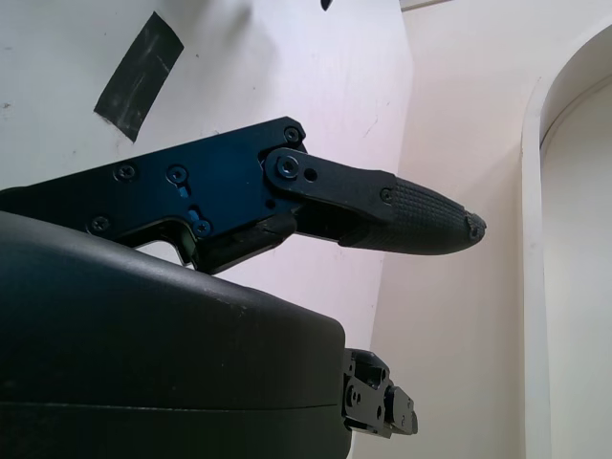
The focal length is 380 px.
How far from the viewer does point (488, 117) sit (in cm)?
63.2

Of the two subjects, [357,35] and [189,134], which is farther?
[357,35]

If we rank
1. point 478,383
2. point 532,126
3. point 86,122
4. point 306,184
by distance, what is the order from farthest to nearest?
point 478,383 > point 532,126 > point 86,122 > point 306,184

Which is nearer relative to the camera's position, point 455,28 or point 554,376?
point 554,376

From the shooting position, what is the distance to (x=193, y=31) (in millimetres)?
262

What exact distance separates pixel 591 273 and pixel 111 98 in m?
0.56

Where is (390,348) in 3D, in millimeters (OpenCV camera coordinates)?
(111, 171, 545)

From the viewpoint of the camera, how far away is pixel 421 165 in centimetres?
66.2

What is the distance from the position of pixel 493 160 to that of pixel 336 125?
0.29 meters

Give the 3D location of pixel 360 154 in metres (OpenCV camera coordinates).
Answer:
(0.068, -0.110, 0.545)

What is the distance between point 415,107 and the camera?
0.73 meters

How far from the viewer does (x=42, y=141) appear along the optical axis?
17.9 centimetres

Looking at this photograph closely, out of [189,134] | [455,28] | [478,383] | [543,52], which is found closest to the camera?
[189,134]

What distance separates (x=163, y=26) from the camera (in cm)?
23.9

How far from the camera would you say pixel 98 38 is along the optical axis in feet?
0.66

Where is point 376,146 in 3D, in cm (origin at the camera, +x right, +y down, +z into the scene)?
(9.9, -13.4, 60.1)

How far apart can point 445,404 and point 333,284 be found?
21.3 cm

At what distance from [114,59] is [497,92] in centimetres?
62.6

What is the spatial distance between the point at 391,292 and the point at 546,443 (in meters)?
0.32

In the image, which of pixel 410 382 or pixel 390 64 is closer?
pixel 410 382

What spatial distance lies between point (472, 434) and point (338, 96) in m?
0.44

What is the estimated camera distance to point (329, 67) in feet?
1.47

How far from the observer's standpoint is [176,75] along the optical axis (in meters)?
0.25
